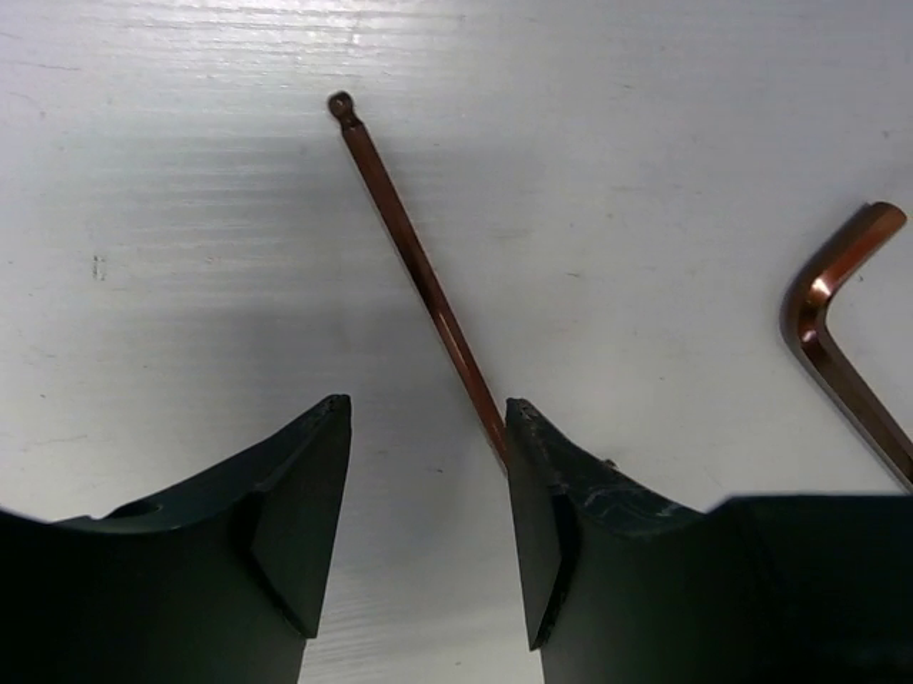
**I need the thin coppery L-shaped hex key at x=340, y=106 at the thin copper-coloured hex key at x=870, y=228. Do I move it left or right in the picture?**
right

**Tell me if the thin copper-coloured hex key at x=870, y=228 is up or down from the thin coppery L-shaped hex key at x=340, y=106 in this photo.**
down

